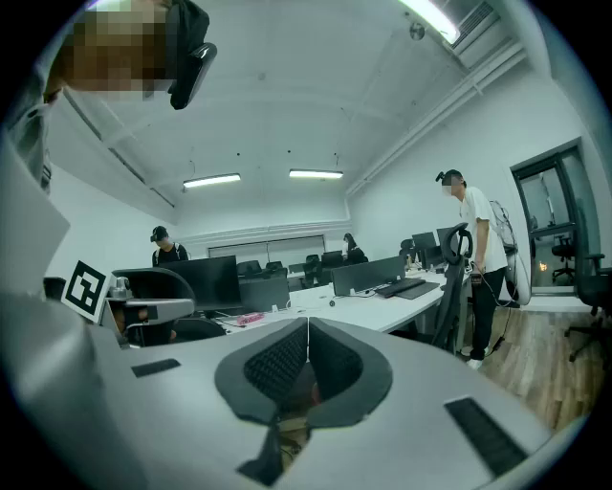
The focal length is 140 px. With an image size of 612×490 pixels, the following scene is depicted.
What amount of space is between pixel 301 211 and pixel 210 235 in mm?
2505

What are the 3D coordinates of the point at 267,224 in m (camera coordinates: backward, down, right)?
(-3.735, -0.593, -1.094)

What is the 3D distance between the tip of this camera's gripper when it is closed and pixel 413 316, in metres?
0.83

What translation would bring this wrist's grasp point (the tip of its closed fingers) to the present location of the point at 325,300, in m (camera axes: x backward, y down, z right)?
(-1.082, 0.400, 0.152)

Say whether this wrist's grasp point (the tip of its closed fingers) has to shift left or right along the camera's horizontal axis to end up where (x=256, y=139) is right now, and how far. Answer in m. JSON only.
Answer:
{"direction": "left", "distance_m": 0.988}

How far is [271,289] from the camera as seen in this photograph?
41.27 inches

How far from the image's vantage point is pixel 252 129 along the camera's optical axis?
2093mm

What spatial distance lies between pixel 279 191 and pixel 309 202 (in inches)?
35.95

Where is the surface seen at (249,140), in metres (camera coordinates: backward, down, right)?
(-2.306, -2.049, -1.143)

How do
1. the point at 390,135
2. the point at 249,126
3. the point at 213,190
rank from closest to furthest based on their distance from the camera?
1. the point at 249,126
2. the point at 390,135
3. the point at 213,190

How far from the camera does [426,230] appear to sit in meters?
2.16

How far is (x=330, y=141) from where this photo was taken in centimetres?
261.5

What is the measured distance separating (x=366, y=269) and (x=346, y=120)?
266.3 centimetres

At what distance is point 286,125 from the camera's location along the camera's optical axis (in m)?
2.15

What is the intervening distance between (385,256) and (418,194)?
1.59 metres

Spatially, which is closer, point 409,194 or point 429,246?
point 429,246

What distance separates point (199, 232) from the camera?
3.36 m

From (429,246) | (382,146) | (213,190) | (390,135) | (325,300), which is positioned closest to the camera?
(325,300)

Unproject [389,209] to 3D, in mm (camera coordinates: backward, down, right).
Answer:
(-2973, -851, 1828)

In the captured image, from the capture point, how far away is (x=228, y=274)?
88.1 cm

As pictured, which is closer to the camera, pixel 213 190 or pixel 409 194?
pixel 409 194

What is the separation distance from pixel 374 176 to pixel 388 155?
93.0cm

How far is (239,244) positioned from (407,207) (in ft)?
14.22

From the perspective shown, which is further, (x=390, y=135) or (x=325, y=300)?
(x=390, y=135)

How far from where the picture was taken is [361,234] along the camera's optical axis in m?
4.10

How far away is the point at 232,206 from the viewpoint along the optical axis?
11.748 ft

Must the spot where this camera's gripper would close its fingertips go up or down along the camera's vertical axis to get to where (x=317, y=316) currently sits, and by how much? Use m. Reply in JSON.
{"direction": "down", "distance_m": 0.383}
